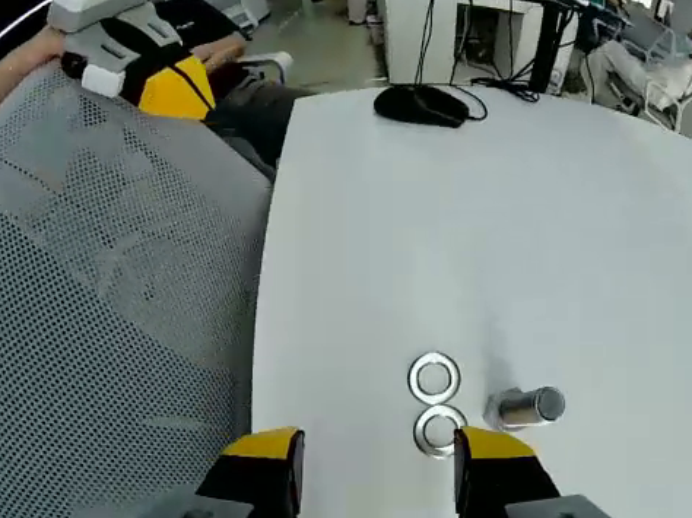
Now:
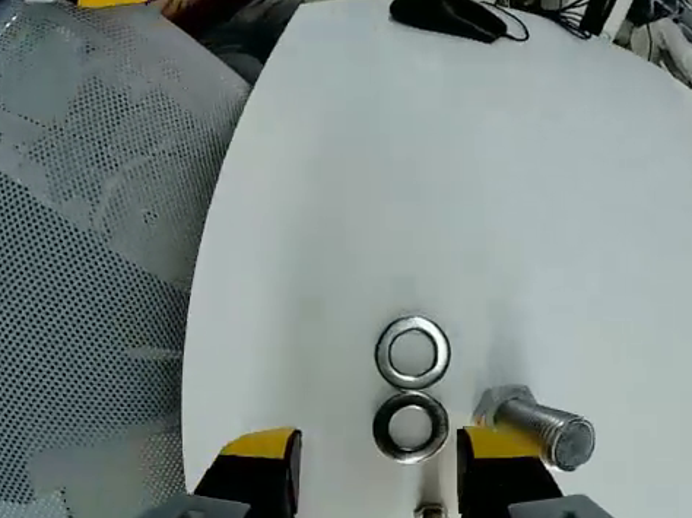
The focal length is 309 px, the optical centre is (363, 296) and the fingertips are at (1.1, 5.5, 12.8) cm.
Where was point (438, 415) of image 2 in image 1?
[459, 419]
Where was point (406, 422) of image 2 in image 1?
[437, 427]
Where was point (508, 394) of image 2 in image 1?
[505, 394]
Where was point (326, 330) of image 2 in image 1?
[367, 371]
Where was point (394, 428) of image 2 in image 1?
[428, 432]
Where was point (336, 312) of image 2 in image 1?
[373, 357]
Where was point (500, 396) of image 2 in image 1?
[500, 397]
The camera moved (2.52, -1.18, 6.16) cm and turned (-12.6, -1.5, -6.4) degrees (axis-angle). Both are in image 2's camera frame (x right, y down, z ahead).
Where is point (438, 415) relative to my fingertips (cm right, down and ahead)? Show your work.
Same point in image 1: (459, 419)
Lens distortion: too large to triangulate
Estimated depth ~ 13.9 cm
Right of the camera ~ 3.6 cm
Down from the camera ~ 5.7 cm
Offset = (right, down, depth) - fingertips = (3.6, 5.7, 13.9) - (1.1, 5.5, 12.8) = (2.5, 0.2, 1.1) cm
Would closing now pinch that exact spot? maybe
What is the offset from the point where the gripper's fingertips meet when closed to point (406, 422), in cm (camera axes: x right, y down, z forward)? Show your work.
Same point in image 1: (437, 427)
Lens distortion: too large to triangulate
Estimated depth ~ 14.2 cm
Right of the camera ~ 2.1 cm
Down from the camera ~ 6.2 cm
Offset = (right, down, depth) - fingertips = (2.1, 6.2, 14.2) - (1.1, 5.5, 12.8) = (1.0, 0.7, 1.4) cm
Would closing now pinch that exact spot? maybe
